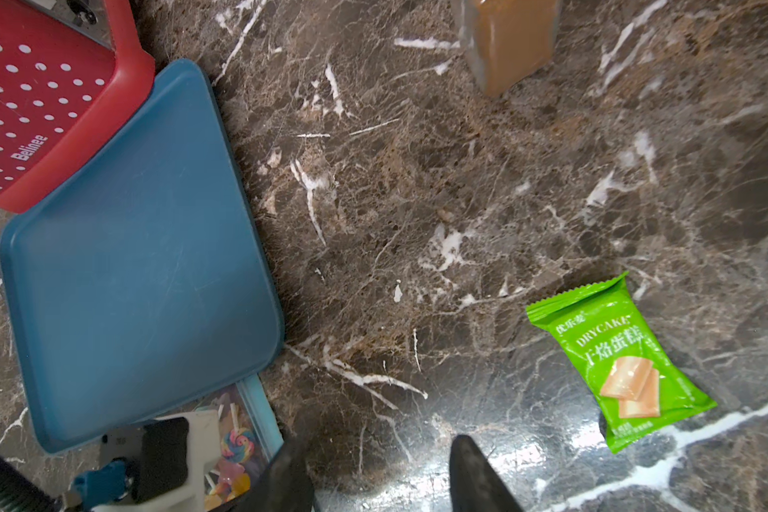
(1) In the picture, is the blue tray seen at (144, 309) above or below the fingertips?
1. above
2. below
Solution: 1
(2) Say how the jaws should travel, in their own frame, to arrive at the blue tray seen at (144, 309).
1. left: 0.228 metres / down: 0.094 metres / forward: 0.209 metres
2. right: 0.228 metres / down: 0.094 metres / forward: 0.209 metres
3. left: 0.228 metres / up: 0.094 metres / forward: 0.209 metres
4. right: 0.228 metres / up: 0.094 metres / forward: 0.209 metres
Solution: 1
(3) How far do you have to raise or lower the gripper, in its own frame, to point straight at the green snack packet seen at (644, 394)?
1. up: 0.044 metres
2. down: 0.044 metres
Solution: 2
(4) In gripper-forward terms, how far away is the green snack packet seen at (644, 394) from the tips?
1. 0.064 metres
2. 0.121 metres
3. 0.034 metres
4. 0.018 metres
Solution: 1
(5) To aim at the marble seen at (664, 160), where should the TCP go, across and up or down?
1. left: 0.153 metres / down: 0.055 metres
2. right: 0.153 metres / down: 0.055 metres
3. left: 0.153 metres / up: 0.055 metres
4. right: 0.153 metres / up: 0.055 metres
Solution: 4
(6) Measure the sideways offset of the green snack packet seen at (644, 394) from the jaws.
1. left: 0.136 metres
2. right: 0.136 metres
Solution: 2
